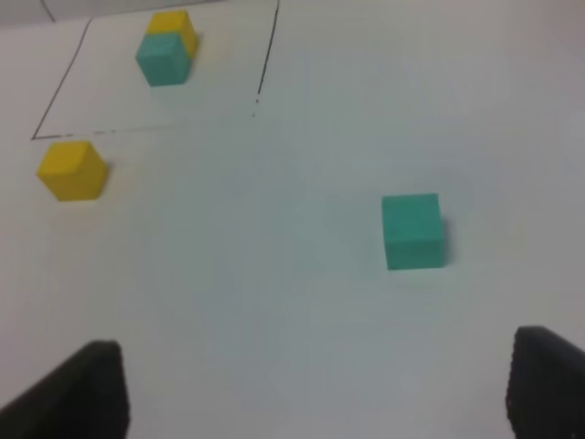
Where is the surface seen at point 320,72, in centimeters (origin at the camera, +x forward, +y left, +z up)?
(58.5, -2.7, 15.5)

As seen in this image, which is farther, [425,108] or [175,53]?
[175,53]

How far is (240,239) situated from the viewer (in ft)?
1.51

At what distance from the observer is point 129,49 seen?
0.68 m

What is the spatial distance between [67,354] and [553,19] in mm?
551

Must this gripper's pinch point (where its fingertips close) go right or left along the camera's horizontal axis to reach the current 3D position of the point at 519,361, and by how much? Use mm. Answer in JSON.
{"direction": "right", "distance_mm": 43}

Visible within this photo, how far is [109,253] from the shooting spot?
47.7 centimetres

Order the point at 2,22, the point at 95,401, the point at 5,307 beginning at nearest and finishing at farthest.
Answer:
the point at 95,401, the point at 5,307, the point at 2,22

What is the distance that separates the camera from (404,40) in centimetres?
59.4

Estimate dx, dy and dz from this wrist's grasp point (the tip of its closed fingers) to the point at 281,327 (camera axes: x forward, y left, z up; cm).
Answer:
(28.1, 1.2, -4.8)

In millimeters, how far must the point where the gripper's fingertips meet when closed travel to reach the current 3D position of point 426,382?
262

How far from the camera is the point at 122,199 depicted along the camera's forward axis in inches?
20.34

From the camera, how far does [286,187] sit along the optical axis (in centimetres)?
48.9

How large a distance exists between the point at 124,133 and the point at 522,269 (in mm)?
401

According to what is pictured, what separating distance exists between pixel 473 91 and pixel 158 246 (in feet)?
1.05

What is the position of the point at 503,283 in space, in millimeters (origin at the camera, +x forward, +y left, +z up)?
(392, -146, -44)

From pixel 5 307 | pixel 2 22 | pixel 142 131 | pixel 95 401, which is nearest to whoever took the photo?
pixel 95 401

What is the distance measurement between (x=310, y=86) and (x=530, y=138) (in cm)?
21.9

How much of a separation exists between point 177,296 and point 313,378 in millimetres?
130

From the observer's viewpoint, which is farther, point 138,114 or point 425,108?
point 138,114

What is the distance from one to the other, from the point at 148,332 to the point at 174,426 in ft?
0.26

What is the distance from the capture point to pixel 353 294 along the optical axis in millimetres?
409

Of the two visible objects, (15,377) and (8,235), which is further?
(8,235)

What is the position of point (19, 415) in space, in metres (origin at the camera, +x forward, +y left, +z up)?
(0.087, 0.043, -0.030)

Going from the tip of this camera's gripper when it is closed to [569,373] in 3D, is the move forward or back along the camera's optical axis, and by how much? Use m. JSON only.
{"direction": "back", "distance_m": 0.025}

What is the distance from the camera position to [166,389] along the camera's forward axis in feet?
1.27

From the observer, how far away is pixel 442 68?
554 mm
